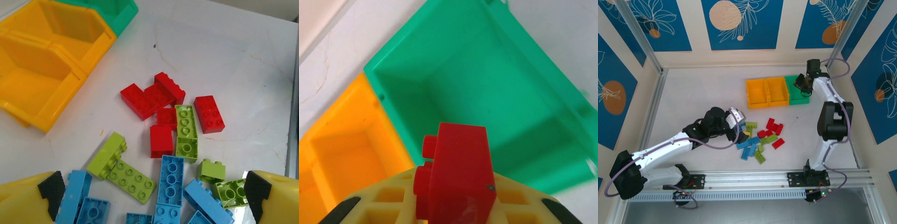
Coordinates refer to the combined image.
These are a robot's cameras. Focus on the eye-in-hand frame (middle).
Operator: Determine the axial distance between the fingertips and the orange-yellow bin at 345,154. Reply in plain English.
Robot: Roughly 4.3in ahead of the tips.
Operator: How far left or right of the fingertips is the green bin at 486,93? Reply in plain English.
Robot: Approximately 1.5in to the right.
Operator: what in-plane offset gets the end effector aligned with the red brick at 460,173 in the wrist cam view
Reply in plain English.
Robot: 0.1in to the right and 1.1in up in the gripper's frame.
Operator: tcp to the green bin at 486,93 along the approach axis, how far
Reply in plain English.
Robot: 4.6in ahead.
Operator: hmm, the orange-yellow bin at 345,154... left of my hand or right? Reply in plain English.
Robot: I'd say left.
